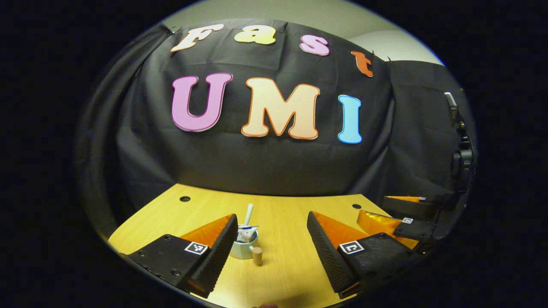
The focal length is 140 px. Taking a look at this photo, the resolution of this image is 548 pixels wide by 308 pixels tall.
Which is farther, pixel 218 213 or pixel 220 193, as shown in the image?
pixel 220 193

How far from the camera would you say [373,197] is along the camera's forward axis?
0.775 m

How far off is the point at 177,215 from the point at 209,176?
0.923 ft

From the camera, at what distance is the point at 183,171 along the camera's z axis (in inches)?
23.26

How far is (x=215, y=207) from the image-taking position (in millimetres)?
515

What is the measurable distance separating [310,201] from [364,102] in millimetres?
727

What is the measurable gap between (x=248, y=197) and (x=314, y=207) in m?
0.332

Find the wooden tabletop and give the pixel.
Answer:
(287, 265)

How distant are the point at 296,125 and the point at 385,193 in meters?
0.835

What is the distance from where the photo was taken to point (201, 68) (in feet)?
1.544

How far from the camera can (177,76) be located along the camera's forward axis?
0.448 meters

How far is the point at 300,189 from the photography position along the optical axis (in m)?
0.704

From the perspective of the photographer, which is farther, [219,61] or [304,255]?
[219,61]

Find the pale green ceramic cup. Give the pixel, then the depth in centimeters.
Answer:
(242,247), 24.1 centimeters

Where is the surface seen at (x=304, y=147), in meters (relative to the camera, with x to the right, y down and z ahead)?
(0.145, -0.048, 0.636)

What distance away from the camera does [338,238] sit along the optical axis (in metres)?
0.082

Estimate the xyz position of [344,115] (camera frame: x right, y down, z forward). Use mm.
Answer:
(375, -247, 627)

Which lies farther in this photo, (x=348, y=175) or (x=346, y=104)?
(x=348, y=175)

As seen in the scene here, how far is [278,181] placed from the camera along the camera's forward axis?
672 millimetres
